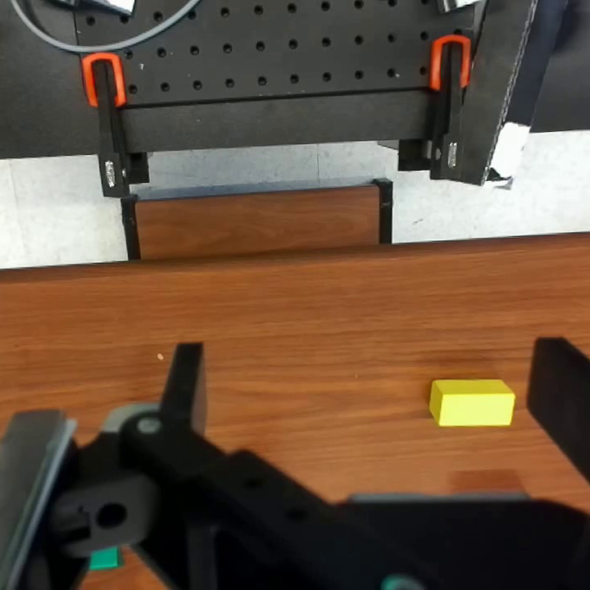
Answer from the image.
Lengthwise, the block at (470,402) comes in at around 2.7 inches.
